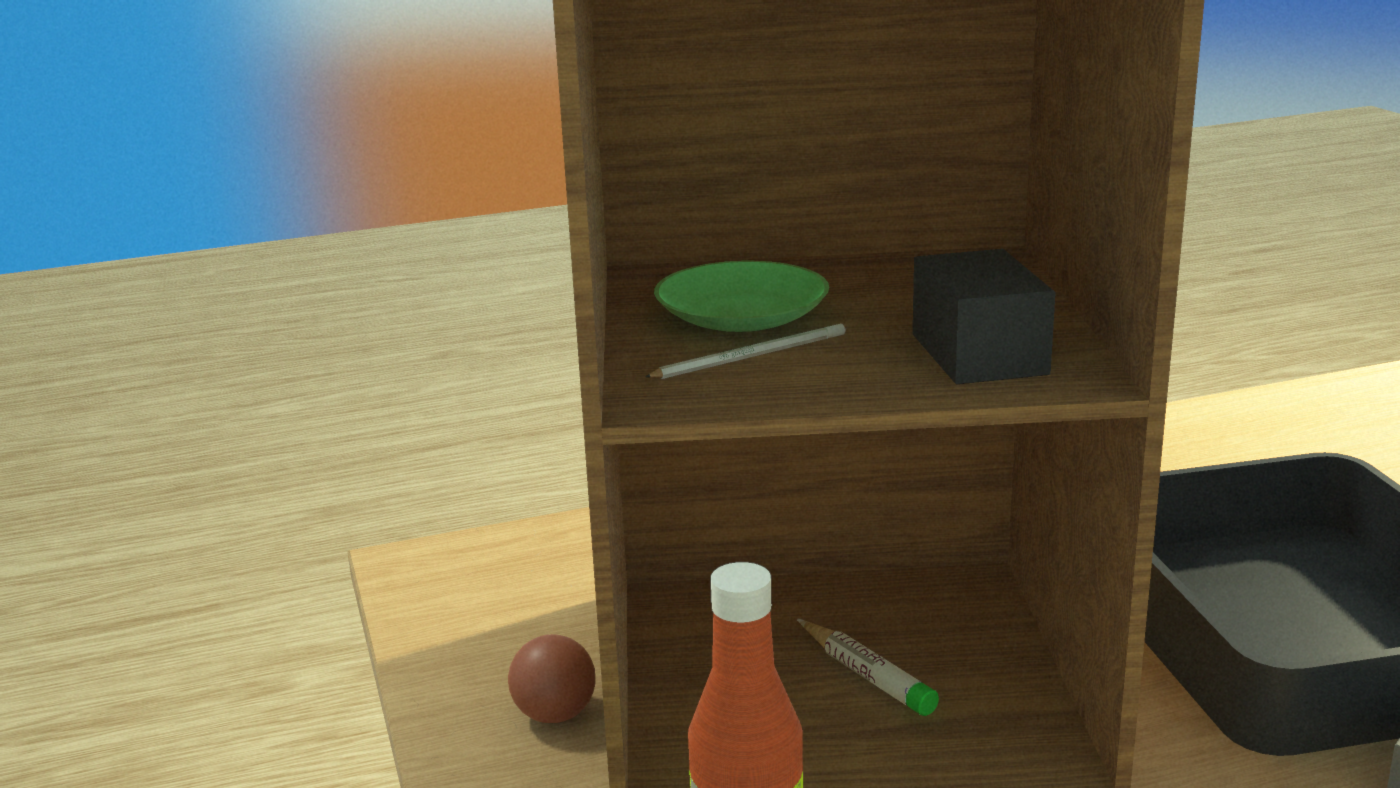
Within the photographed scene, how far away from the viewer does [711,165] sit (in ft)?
3.484

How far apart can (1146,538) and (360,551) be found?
0.680 meters

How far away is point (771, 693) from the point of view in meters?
0.768

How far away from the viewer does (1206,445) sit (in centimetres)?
140.5

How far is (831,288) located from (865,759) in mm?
312

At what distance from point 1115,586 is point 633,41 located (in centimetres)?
47.7

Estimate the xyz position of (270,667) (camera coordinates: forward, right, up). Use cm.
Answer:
(275.0, -78.2, -49.8)

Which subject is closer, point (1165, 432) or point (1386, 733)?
point (1386, 733)

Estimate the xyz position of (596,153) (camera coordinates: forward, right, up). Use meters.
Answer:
(0.976, -0.067, 0.155)

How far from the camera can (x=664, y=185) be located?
1066 millimetres

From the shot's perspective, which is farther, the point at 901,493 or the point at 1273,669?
the point at 901,493

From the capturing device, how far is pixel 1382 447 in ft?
4.555

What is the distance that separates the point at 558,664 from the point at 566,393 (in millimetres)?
2884

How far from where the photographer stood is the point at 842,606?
1147 millimetres

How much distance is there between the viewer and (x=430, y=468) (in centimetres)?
349.7

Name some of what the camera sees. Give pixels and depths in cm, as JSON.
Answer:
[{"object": "bottle", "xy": [744, 694], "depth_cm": 76.3}, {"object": "box", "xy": [983, 316], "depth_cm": 85.1}]

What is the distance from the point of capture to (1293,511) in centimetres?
124.3

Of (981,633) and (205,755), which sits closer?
(981,633)
